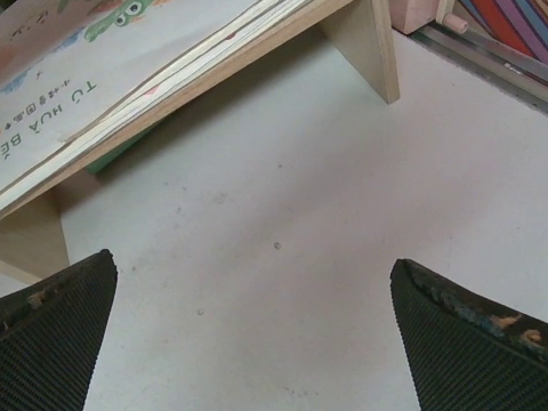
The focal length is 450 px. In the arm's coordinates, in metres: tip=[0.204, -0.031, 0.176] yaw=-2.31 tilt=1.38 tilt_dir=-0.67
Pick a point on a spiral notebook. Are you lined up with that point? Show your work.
Spiral notebook: pixel (146, 11)
Going straight down, the gripper lands at: (345, 360)
Error right in the picture ≈ -0.088 m
Error up in the picture ≈ 0.200 m
Picture right, in the arm's axes = (cos(yaw), sin(yaw)) = (cos(-2.31), sin(-2.31)) = (-0.674, -0.739)
Picture up, in the arm's axes = (-sin(yaw), cos(yaw)) = (0.739, -0.674)
Move = error right × picture right + error up × picture up = -0.088 × (-0.674, -0.739) + 0.200 × (0.739, -0.674) = (0.207, -0.070) m
Goal = tip + move = (0.204, -0.031) + (0.207, -0.070) = (0.411, -0.101) m
Distance to move = √(0.207² + (-0.070)²) = 0.219 m
Lined up (within 0.02 m)? 0.219 ≥ 0.02, so no
